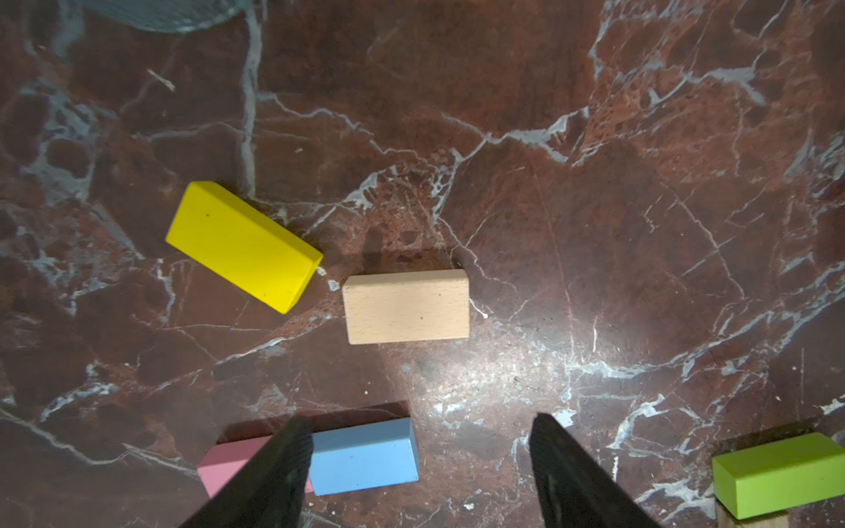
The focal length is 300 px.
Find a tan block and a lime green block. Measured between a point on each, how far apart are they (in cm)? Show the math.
Tan block: pixel (400, 306), depth ≈ 14.0 cm
Lime green block: pixel (764, 479), depth ≈ 16.4 cm
Difference in the image plane ≈ 22.1 cm
Depth difference = 16.4 − 14.0 = 2.4 cm
Distance = √(difference in the image plane² + depth difference²) = √(22.1² + 2.4²) = 22.2 cm
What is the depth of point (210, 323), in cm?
15.9
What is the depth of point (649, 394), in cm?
16.9
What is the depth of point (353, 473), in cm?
16.4
